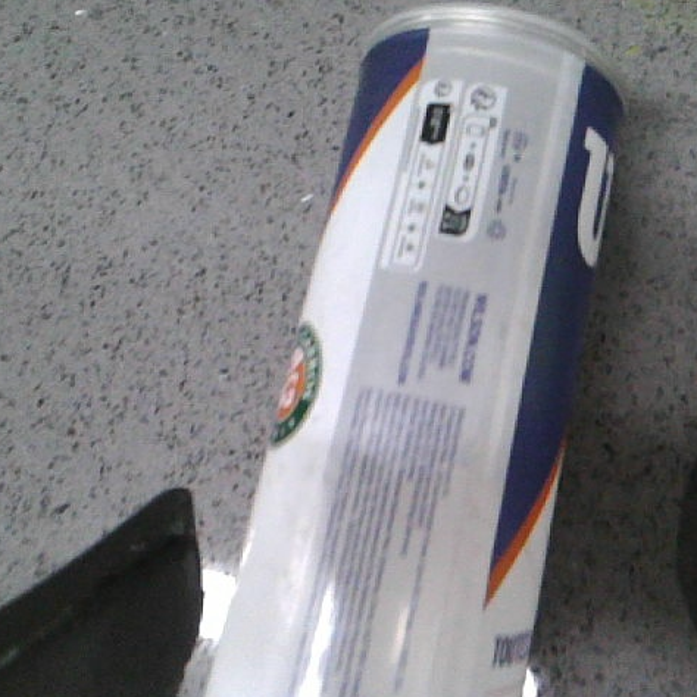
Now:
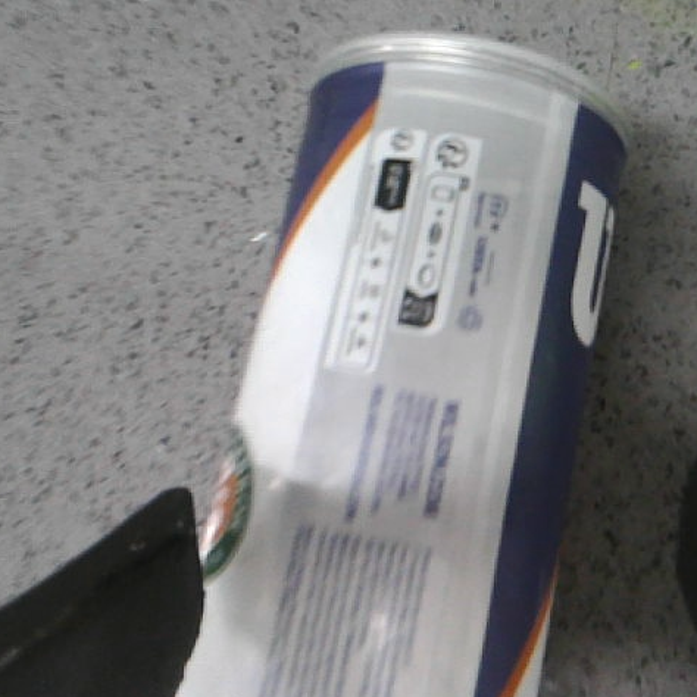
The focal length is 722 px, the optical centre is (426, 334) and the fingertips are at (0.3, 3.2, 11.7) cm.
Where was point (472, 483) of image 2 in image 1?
[497, 358]
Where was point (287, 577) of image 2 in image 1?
[351, 428]
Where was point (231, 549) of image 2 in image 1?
[302, 415]
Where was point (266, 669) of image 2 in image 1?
[335, 500]
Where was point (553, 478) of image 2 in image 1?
[561, 365]
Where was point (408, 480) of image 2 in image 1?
[446, 353]
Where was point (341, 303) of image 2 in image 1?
[394, 218]
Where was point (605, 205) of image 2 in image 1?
[605, 150]
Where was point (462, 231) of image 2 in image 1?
[491, 160]
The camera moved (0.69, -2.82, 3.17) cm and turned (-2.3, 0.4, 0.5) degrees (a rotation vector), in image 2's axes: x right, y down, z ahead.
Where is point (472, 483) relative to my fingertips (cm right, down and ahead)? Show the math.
Same point in image 1: (497, 358)
Lens distortion: small
Without the rotation = (497, 358) rotated by (2.3, -0.4, -0.5) degrees = (492, 328)
Shift in y = 328 - 483 = -155 px
Pixels from centre = 328 - 334 = -6 px
Depth = (focal length * move down - pixels from centre * move ahead) / shift = (722 * (-2.82) - (-6) * 3.17) / (-155) = (-2036.04 - (-19.02)) / (-155) = -2017.02 / (-155) = 13.0 cm
Right of the camera = (x - centre x) * depth / focal length = (472 - 426) * 13.0 / 722 = 0.8 cm
Down from the camera = (y - centre y) * depth / focal length = (483 - 334) * 13.0 / 722 = 2.7 cm
Offset = (right, down, depth) - fingertips = (0.8, 2.7, 13.0) - (0.3, 3.2, 11.7) = (0.5, -0.5, 1.3) cm
Between the fingers? maybe
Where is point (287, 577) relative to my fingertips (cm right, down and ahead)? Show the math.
Same point in image 1: (351, 428)
Lens distortion: small
Without the rotation = (351, 428) rotated by (2.3, -0.4, -0.5) degrees = (347, 399)
Shift in y = 399 - 577 = -178 px
Pixels from centre = 399 - 334 = 65 px
Depth = (focal length * move down - pixels from centre * move ahead) / shift = (722 * (-2.82) - 65 * 3.17) / (-178) = (-2036.04 - 206.05) / (-178) = -2242.09 / (-178) = 12.6 cm
Right of the camera = (x - centre x) * depth / focal length = (287 - 426) * 12.6 / 722 = -2.4 cm
Down from the camera = (y - centre y) * depth / focal length = (577 - 334) * 12.6 / 722 = 4.2 cm
Offset = (right, down, depth) - fingertips = (-2.4, 4.2, 12.6) - (0.3, 3.2, 11.7) = (-2.7, 1.0, 0.9) cm
Between the fingers? maybe
